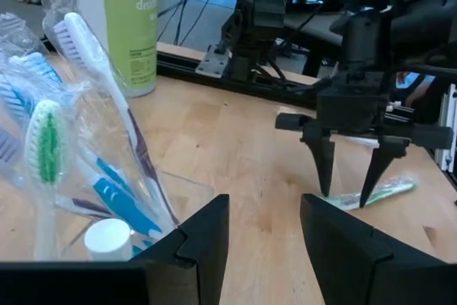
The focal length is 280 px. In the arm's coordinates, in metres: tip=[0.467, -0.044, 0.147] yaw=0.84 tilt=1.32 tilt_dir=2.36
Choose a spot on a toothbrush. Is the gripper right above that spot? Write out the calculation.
Toothbrush: pixel (85, 53)
Going straight down, the gripper lands: below the image
Gap right in the image ≈ -0.096 m
Gap up in the image ≈ 0.067 m
Image right, in the arm's axes = (cos(yaw), sin(yaw)) = (cos(0.84), sin(0.84)) = (0.667, 0.745)
Image up, in the arm's axes = (-sin(yaw), cos(yaw)) = (-0.745, 0.667)
Move = gap right * image right + gap up * image up = -0.096 * (0.667, 0.745) + 0.067 * (-0.745, 0.667) = (-0.114, -0.027) m
New position = tip + move = (0.467, -0.044) + (-0.114, -0.027) = (0.353, -0.071) m
Distance to move = sqrt((-0.114)^2 + (-0.027)^2) = 0.117 m
Lined up (within 0.02 m)? 0.117 >= 0.02, so no
